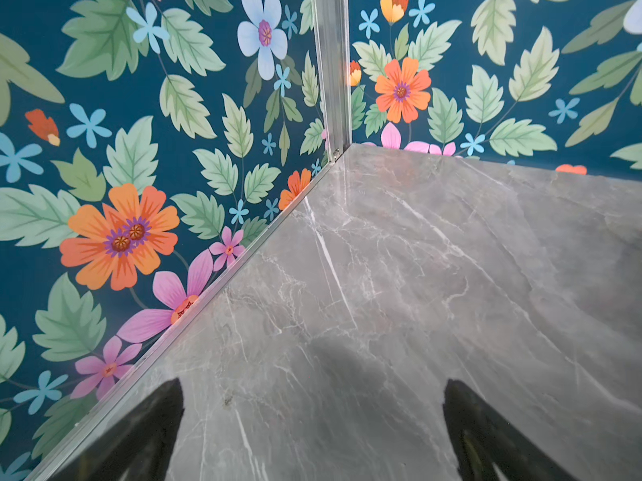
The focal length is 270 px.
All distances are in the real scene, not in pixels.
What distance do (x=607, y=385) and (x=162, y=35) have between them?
0.439 m

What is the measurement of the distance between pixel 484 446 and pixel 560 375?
0.182 metres

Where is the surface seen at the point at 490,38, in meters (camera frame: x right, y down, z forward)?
(0.219, -0.244, 0.352)

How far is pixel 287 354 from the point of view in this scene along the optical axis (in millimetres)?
236

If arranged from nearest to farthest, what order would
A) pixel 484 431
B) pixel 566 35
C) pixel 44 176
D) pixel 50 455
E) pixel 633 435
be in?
pixel 484 431
pixel 633 435
pixel 44 176
pixel 50 455
pixel 566 35

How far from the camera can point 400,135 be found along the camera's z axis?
490mm

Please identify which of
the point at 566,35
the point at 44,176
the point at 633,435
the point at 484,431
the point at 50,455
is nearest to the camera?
the point at 484,431

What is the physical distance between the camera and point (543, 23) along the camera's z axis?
32.4 cm

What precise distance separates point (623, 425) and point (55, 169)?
1.410ft

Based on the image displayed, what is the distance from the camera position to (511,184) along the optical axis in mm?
360

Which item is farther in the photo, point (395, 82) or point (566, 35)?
point (395, 82)

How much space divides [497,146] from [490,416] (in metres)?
0.450

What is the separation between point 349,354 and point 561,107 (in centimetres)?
40.3

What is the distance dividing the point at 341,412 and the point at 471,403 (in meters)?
0.142

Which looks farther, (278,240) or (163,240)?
(278,240)

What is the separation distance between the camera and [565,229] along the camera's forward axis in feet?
0.964

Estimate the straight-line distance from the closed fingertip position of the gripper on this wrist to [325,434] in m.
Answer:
0.125

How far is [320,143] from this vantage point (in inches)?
20.29

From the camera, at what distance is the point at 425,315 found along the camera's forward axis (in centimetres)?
24.4

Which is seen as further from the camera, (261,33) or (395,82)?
(395,82)

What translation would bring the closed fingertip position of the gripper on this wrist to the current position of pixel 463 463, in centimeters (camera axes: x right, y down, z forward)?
(4.7, 1.5, -0.9)

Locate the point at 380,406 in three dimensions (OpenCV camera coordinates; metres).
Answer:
(0.044, 0.116, 0.200)

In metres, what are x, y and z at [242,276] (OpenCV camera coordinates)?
(-0.092, 0.039, 0.310)

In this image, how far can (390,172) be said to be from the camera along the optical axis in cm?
42.1

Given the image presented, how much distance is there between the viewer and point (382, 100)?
0.470 meters

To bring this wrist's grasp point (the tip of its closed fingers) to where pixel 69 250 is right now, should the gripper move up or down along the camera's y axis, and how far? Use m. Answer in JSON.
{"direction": "up", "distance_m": 0.043}

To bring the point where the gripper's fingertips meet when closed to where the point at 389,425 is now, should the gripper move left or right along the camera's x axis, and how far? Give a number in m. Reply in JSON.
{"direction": "right", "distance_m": 0.050}
